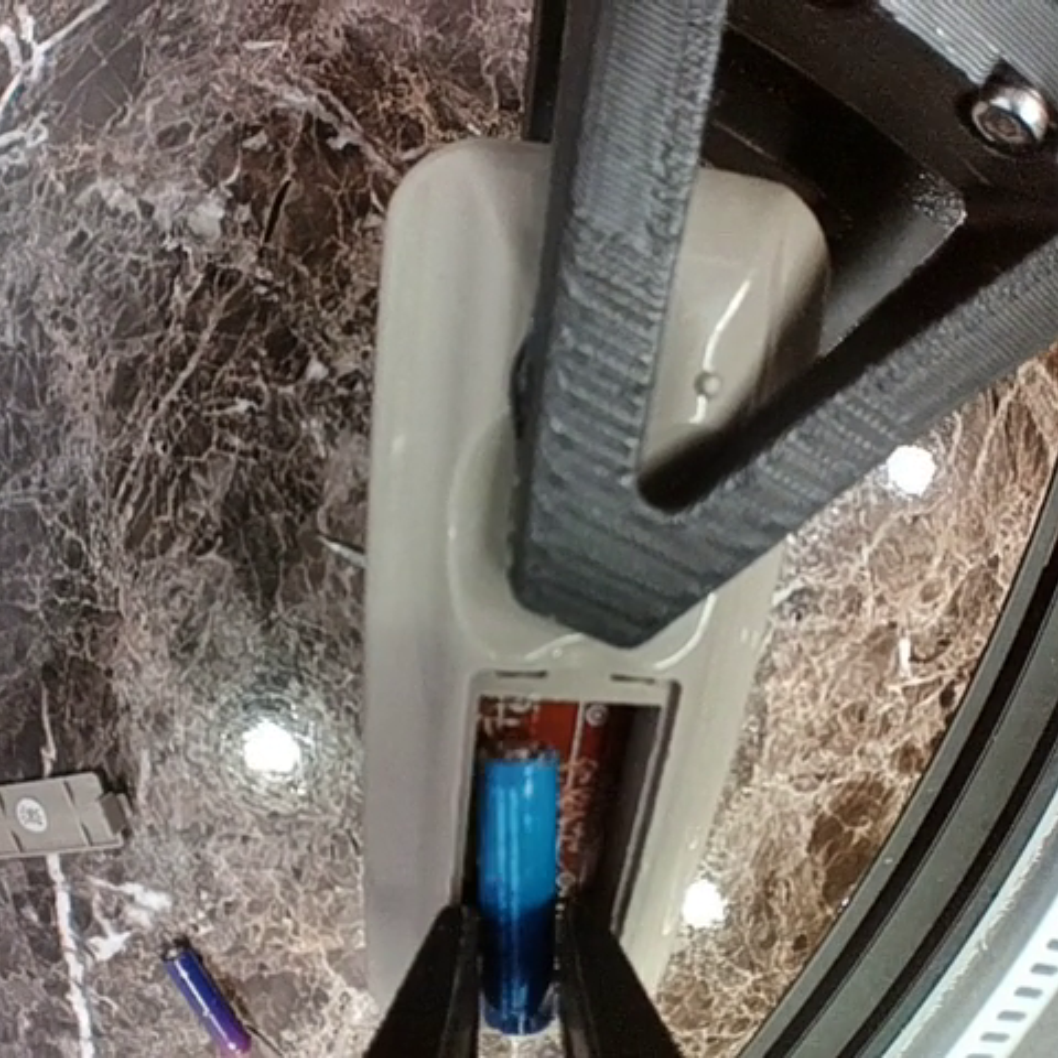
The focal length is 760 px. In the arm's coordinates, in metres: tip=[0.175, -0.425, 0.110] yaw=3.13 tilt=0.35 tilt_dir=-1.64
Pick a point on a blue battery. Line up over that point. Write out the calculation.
Blue battery: pixel (516, 799)
Where the gripper would land: (519, 932)
Error right in the image ≈ 0.000 m
Error up in the image ≈ 0.024 m
Image right, in the arm's axes = (cos(yaw), sin(yaw)) = (cos(3.13), sin(3.13)) = (-1.000, 0.012)
Image up, in the arm's axes = (-sin(yaw), cos(yaw)) = (-0.012, -1.000)
Move = error right × image right + error up × image up = 0.000 × (-1.000, 0.012) + 0.024 × (-0.012, -1.000) = (0.000, -0.024) m
Target = tip + move = (0.175, -0.425) + (0.000, -0.024) = (0.175, -0.449) m
Length of the move = √(0.000² + (-0.024)²) = 0.024 m
Lined up already (within 0.02 m)? 0.024 ≥ 0.02, so no
